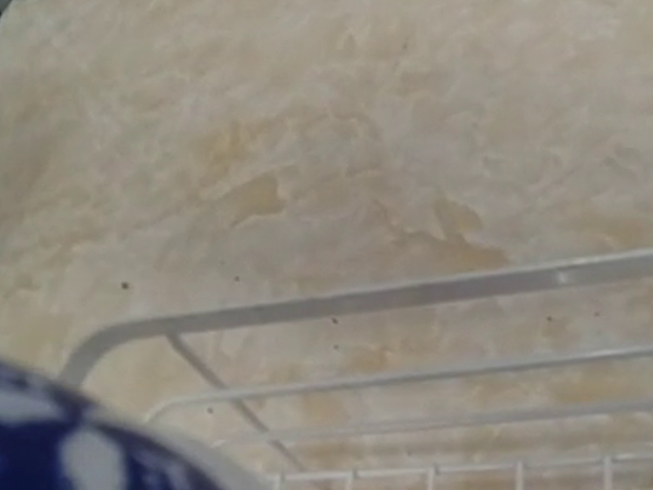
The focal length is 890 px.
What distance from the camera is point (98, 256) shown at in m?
0.47

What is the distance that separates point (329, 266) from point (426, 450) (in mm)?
104

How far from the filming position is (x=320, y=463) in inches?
13.54

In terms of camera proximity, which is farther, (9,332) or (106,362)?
(9,332)

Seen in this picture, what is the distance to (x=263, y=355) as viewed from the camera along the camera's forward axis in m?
0.39

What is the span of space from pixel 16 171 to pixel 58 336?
15.1 cm

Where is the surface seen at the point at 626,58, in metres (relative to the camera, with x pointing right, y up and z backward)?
(0.136, 0.086, -0.387)

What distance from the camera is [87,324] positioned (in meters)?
0.45

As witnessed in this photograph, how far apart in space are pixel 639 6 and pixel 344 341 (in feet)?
0.70

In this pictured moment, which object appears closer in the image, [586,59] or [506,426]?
[506,426]

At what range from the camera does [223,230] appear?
17.27 inches

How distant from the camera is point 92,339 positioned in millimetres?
265

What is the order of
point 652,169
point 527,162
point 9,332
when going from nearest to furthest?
point 652,169 < point 527,162 < point 9,332

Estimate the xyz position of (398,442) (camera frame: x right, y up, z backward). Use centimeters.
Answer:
(2.7, -7.6, -33.4)

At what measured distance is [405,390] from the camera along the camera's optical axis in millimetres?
344

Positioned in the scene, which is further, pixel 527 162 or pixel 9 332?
pixel 9 332

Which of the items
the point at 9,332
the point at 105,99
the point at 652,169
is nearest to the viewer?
the point at 652,169

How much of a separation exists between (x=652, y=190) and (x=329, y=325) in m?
0.15

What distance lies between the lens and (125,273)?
45.3cm

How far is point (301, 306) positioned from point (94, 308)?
23.7cm

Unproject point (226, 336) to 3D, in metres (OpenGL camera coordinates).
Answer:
(-0.045, -0.041, -0.400)

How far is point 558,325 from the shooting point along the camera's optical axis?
0.33 meters

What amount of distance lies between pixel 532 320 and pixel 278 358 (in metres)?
0.11
